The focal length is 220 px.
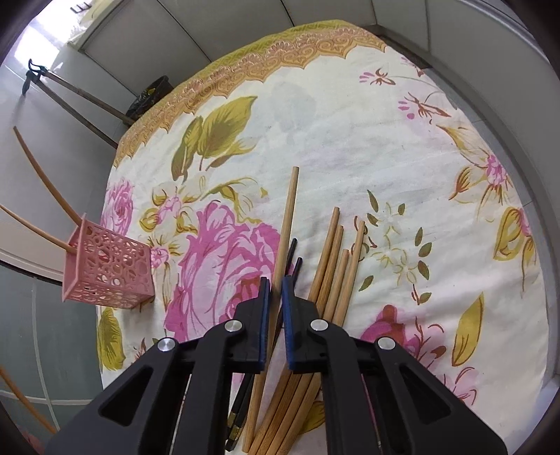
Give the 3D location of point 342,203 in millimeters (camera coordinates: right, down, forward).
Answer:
(52, -22, 162)

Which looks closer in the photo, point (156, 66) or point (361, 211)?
point (361, 211)

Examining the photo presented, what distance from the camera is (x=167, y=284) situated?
0.690ft

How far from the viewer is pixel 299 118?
20.7 centimetres

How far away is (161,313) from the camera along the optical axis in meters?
0.202

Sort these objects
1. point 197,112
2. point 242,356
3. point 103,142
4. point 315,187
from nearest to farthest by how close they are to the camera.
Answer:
1. point 242,356
2. point 315,187
3. point 197,112
4. point 103,142

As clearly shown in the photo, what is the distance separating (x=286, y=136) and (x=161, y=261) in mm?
196

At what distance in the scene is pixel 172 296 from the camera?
20.2 centimetres

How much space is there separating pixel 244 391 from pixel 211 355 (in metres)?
0.117

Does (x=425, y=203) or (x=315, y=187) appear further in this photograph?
(x=315, y=187)

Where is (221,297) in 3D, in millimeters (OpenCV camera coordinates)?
(-48, 57, 179)

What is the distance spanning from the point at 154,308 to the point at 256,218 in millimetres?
159

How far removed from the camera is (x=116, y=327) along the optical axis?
22.7 cm

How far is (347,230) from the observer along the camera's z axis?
154 millimetres

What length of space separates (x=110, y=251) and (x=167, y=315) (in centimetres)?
9.3

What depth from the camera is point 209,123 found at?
268 millimetres

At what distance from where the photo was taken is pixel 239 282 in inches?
6.94
